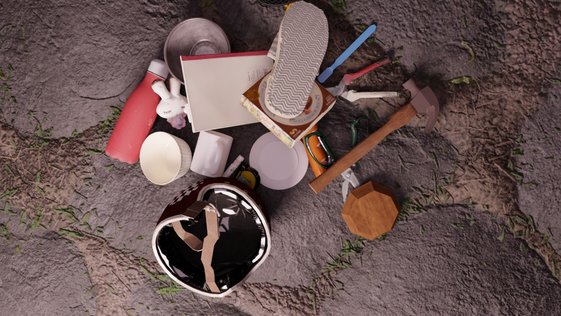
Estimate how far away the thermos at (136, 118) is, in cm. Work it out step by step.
Opposite edges: (162, 60), (118, 160)
True span across the view ≈ 24.3 cm
Span in the image = sqrt((162 - 118)^2 + (160 - 60)^2) = 109 px
Focal length ≈ 400 px
Distance from the camera = focal length * true span / span in the image = 400 * 24.3 / 109 = 89.2 cm
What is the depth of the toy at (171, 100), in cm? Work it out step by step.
Opposite edges: (170, 78), (179, 129)
True span across the view ≈ 11.6 cm
Span in the image = sqrt((179 - 170)^2 + (129 - 78)^2) = 52 px
Distance from the camera = focal length * true span / span in the image = 400 * 11.6 / 52 = 89.2 cm
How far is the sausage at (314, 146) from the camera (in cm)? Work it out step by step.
Opposite edges: (309, 130), (320, 174)
True span across the view ≈ 10.1 cm
Span in the image = sqrt((320 - 309)^2 + (174 - 130)^2) = 45 px
Distance from the camera = focal length * true span / span in the image = 400 * 10.1 / 45 = 89.8 cm
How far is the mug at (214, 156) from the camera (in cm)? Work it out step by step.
Opposite edges: (217, 132), (204, 176)
True span across the view ≈ 9.9 cm
Span in the image = sqrt((217 - 204)^2 + (176 - 132)^2) = 46 px
Distance from the camera = focal length * true span / span in the image = 400 * 9.9 / 46 = 86.1 cm
